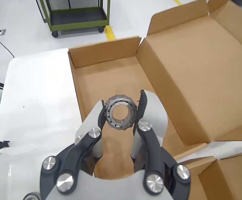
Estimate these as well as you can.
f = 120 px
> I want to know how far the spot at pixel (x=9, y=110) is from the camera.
28.5 centimetres.
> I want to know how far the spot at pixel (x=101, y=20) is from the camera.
124.8 centimetres.
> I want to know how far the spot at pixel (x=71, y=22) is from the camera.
120.8 centimetres.
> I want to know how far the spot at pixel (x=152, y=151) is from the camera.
7.0 centimetres.
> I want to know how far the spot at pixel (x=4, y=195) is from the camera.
20.4 centimetres.
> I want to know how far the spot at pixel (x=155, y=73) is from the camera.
31.9 centimetres.
